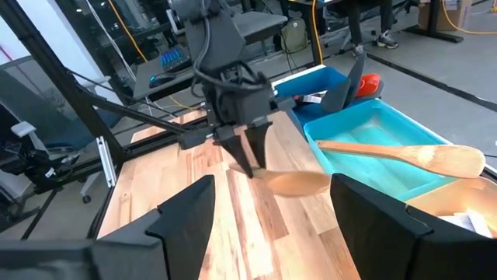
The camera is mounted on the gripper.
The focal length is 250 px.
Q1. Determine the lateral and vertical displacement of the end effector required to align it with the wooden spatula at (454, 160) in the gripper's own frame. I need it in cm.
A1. right: 27.9; down: 9.7

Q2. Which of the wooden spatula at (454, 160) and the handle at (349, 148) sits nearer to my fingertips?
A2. wooden spatula

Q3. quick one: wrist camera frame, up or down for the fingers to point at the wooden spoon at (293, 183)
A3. down

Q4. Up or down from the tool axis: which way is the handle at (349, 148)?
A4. down

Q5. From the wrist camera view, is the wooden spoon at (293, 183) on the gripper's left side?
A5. no

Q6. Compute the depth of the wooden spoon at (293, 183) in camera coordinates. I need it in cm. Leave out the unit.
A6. 25.7

